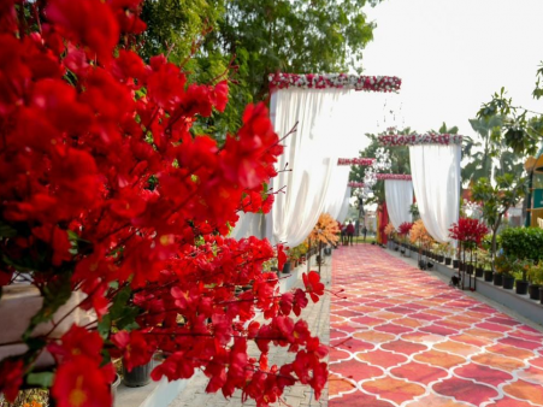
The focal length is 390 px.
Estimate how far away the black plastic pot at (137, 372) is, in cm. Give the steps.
Edge pixels: (123, 378), (152, 368)
Physical span: about 20.1 cm
Span in the image = sqrt((152 - 123)^2 + (378 - 368)^2) = 31 px
Depth = focal length * physical span / span in the image = 390 * 20.1 / 31 = 252.9 cm
